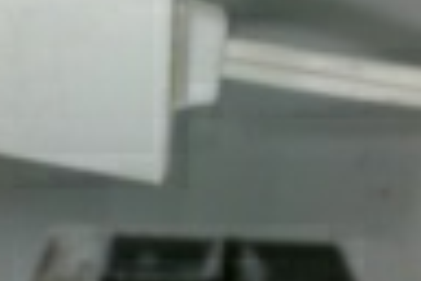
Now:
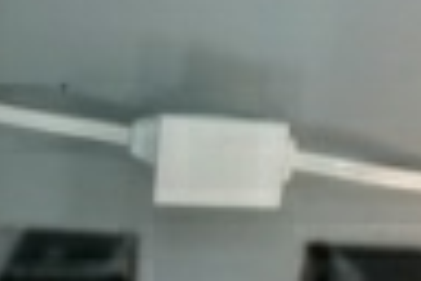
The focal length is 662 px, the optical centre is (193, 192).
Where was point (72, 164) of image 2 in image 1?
out of view
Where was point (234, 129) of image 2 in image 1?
out of view
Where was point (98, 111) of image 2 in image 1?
out of view
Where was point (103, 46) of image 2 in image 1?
out of view
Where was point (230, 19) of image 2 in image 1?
out of view
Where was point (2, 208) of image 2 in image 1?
out of view
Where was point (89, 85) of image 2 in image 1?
out of view
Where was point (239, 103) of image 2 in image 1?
out of view
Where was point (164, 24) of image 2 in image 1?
out of view
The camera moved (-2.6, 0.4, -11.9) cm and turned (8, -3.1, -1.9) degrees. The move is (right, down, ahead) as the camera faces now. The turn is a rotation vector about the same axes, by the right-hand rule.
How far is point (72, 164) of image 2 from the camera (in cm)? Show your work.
Same point in image 1: out of view, so can't triangulate
Depth by eye: about 25.1 cm
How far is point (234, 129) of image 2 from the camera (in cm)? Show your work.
Same point in image 1: out of view, so can't triangulate
Depth by eye: about 21.7 cm
